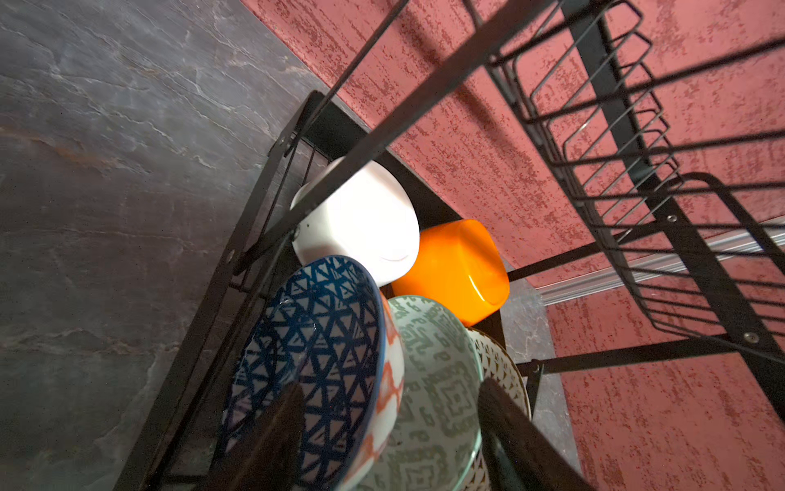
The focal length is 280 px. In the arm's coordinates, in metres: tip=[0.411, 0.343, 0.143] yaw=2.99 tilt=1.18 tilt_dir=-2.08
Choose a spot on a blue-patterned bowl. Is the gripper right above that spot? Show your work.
Blue-patterned bowl: pixel (314, 340)
Where the gripper would land: (368, 398)
Gap right in the picture ≈ 0.019 m (as if seen from straight overhead; perspective puts the point's pixel left of the landing spot)
Gap up in the picture ≈ 0.039 m
Picture right, in the arm's axes = (cos(yaw), sin(yaw)) = (cos(2.99), sin(2.99)) = (-0.989, 0.151)
Picture up, in the arm's axes = (-sin(yaw), cos(yaw)) = (-0.151, -0.989)
Move = gap right × picture right + gap up × picture up = 0.019 × (-0.989, 0.151) + 0.039 × (-0.151, -0.989) = (-0.025, -0.036) m
Target = tip + move = (0.411, 0.343) + (-0.025, -0.036) = (0.386, 0.307) m
Length of the move = √((-0.025)² + (-0.036)²) = 0.044 m
Lined up (within 0.02 m)? 0.044 ≥ 0.02, so no
